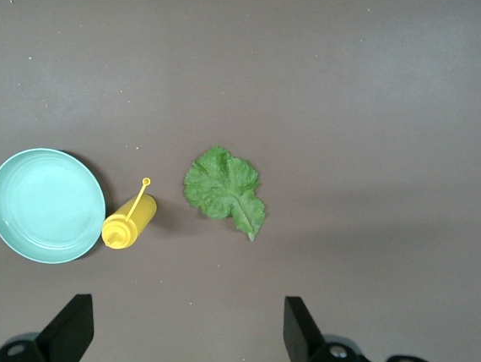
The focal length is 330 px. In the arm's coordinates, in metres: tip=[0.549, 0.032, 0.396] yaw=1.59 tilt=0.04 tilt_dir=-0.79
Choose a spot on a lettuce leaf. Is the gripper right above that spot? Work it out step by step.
Lettuce leaf: pixel (221, 181)
Spot straight below the gripper: (210, 187)
Offset right in the image ≈ 0.018 m
Offset up in the image ≈ 0.011 m
Image right, in the arm's axes = (cos(yaw), sin(yaw)) = (cos(1.59), sin(1.59)) = (-0.019, 1.000)
Image up, in the arm's axes = (-sin(yaw), cos(yaw)) = (-1.000, -0.019)
Move = offset right * image right + offset up * image up = 0.018 * (-0.019, 1.000) + 0.011 * (-1.000, -0.019) = (-0.011, 0.018) m
New position = tip + move = (0.549, 0.032) + (-0.011, 0.018) = (0.538, 0.050) m
Distance to move = sqrt((-0.011)^2 + 0.018^2) = 0.021 m
Lined up (within 0.02 m)? 0.021 >= 0.02, so no
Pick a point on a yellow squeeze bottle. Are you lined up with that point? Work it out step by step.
Yellow squeeze bottle: pixel (123, 226)
Spot straight below the gripper: (210, 187)
Offset right in the image ≈ -0.108 m
Offset up in the image ≈ -0.026 m
Image right, in the arm's axes = (cos(yaw), sin(yaw)) = (cos(1.59), sin(1.59)) = (-0.019, 1.000)
Image up, in the arm's axes = (-sin(yaw), cos(yaw)) = (-1.000, -0.019)
Move = offset right * image right + offset up * image up = -0.108 * (-0.019, 1.000) + (-0.026) * (-1.000, -0.019) = (0.028, -0.108) m
New position = tip + move = (0.549, 0.032) + (0.028, -0.108) = (0.577, -0.076) m
Distance to move = sqrt(0.028^2 + (-0.108)^2) = 0.112 m
Lined up (within 0.02 m)? 0.112 >= 0.02, so no
